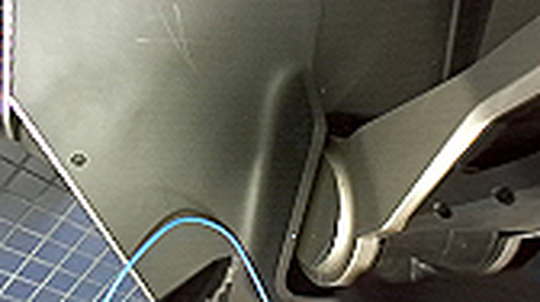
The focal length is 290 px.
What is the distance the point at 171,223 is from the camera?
0.250m

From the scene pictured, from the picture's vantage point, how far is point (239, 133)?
0.257 meters

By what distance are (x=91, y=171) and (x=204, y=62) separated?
0.125 m

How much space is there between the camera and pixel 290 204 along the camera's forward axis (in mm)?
250

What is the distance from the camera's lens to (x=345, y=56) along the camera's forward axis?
0.300 m

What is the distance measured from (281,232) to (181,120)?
0.131 meters

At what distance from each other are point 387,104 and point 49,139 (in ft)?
1.052

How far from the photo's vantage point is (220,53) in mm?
238

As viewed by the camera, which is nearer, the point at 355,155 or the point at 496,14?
the point at 355,155

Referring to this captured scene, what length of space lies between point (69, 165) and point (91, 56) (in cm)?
8.4

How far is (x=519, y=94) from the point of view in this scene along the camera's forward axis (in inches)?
5.45

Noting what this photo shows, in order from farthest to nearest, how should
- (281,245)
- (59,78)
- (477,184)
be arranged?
(281,245), (59,78), (477,184)

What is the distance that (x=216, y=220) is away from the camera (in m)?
0.269

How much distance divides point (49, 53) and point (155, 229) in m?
0.156

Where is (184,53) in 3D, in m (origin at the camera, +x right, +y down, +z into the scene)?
(-0.065, -0.084, 0.230)

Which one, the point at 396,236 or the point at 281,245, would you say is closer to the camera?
the point at 396,236

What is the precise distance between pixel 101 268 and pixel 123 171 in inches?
18.97

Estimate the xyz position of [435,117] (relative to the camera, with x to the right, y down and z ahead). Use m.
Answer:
(0.100, -0.024, 0.168)

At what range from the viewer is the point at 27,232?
53.2cm

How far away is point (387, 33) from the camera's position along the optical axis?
311 mm

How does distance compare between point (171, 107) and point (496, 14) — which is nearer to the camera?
point (171, 107)

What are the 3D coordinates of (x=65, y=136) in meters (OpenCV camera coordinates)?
(-0.150, -0.016, 0.215)

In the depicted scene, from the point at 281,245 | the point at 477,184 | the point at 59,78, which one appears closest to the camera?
the point at 477,184
